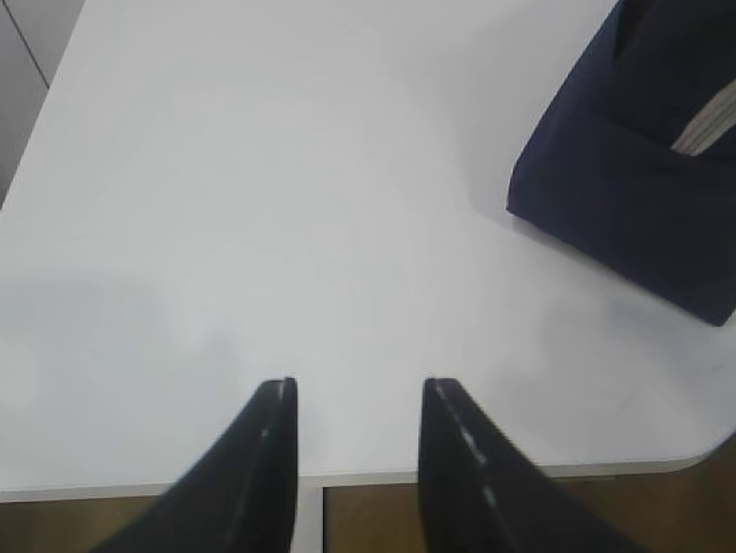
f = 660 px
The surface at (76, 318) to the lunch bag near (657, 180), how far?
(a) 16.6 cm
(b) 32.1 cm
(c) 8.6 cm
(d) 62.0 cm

b

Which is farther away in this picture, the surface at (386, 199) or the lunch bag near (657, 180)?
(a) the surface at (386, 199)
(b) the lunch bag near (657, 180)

a

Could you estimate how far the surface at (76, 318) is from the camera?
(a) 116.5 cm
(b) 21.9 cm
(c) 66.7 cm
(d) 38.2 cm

d

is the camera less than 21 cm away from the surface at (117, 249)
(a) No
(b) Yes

a

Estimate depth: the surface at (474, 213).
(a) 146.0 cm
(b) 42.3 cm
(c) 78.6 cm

b

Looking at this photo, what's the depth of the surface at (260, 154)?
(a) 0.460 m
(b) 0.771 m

a

